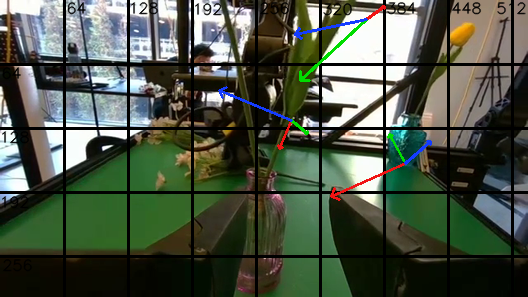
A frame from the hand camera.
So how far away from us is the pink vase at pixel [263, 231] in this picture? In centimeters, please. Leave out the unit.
24

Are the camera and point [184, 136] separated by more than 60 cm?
yep

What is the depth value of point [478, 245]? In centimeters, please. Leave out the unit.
40

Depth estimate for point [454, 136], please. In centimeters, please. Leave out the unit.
331

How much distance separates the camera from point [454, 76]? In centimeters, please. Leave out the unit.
311

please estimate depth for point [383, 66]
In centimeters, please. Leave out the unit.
298

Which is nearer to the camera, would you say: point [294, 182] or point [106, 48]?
point [294, 182]

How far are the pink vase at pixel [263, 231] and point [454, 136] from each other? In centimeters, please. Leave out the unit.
388

